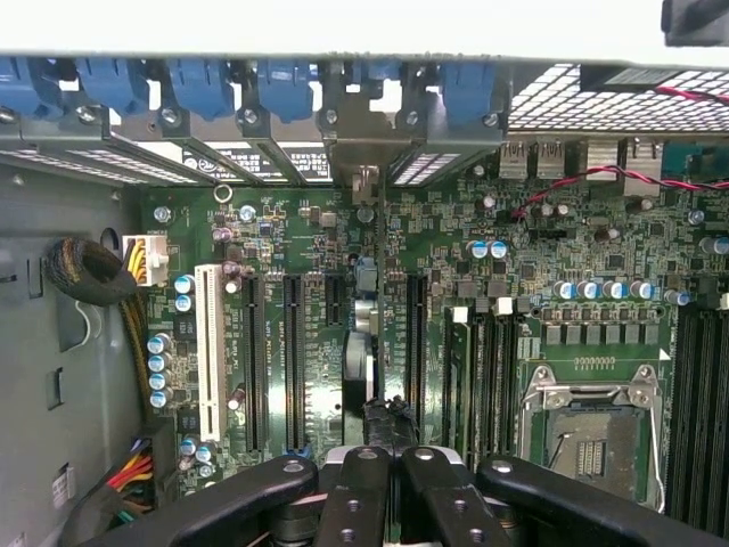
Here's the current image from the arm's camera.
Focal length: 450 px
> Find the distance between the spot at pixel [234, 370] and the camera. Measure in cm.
22.7 centimetres
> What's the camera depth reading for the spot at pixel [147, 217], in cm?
21.9 centimetres
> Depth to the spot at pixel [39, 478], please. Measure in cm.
15.8 centimetres
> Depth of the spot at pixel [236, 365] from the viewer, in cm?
22.7 centimetres
